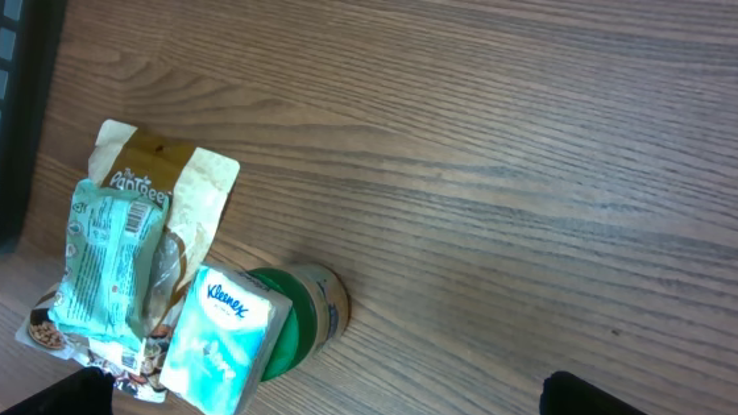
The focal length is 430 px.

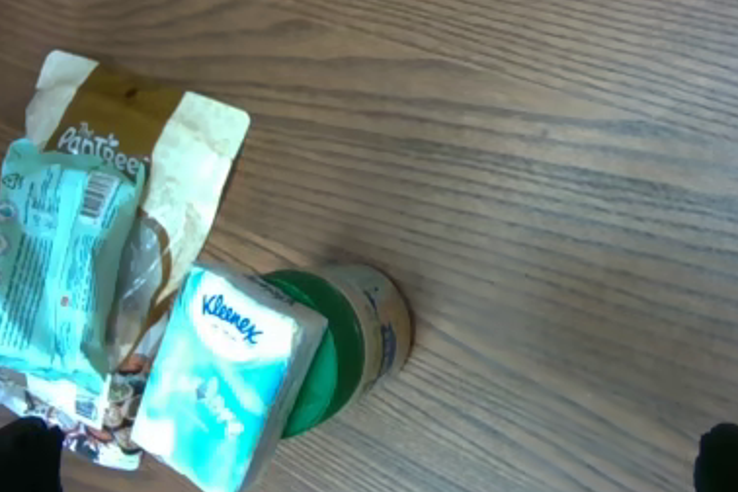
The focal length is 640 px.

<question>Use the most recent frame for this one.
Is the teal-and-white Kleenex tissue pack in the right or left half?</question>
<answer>left</answer>
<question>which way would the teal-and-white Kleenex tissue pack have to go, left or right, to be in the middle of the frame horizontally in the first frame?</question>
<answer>right</answer>
